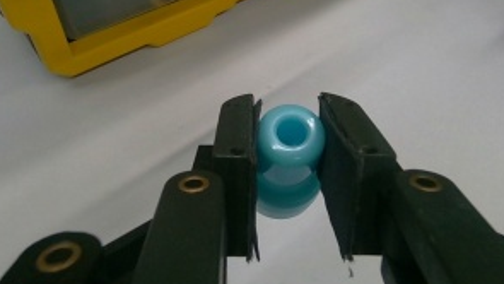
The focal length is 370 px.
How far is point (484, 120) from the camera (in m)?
0.27
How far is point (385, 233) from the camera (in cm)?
7.4
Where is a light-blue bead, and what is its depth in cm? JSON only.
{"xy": [291, 134], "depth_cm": 9.6}
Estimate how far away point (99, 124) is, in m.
0.24
